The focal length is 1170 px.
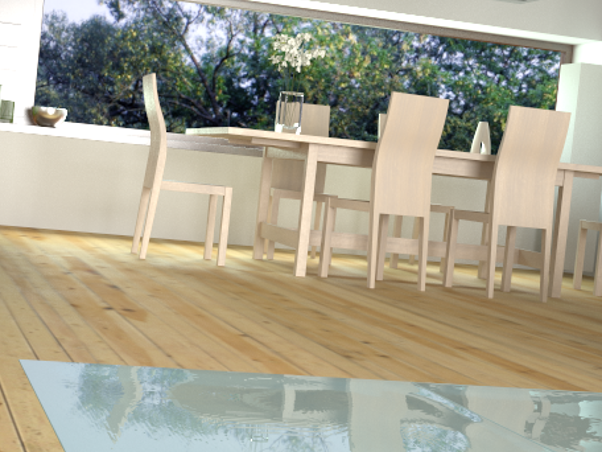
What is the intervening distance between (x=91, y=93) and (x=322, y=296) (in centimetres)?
357

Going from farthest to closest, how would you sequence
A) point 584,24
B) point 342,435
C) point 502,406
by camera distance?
point 584,24, point 502,406, point 342,435

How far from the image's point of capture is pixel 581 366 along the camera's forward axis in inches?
161

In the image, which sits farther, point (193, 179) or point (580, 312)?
point (193, 179)

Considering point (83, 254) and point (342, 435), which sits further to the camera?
point (83, 254)

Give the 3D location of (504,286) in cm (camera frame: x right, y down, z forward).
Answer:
(115, 34, 682)

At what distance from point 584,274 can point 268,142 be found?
368cm

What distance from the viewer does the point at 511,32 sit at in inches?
359

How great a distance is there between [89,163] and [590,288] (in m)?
3.42

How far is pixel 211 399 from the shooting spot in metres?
2.77

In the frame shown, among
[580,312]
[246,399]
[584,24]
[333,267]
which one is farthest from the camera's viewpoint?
[584,24]

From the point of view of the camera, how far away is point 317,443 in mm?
2459

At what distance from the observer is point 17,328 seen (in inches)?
138

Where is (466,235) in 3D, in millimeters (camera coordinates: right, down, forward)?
(1229, 71, 8932)

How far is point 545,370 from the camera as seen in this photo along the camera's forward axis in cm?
389

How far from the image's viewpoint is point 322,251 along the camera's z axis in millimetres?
6470

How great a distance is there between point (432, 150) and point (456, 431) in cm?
364

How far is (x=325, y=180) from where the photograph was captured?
853cm

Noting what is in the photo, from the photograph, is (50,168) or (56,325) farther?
(50,168)

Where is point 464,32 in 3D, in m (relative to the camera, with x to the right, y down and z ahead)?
(1.26, -1.51, 9.24)

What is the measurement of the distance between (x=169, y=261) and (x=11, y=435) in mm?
4223

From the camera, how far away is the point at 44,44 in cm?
821

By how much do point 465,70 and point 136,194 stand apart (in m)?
2.89
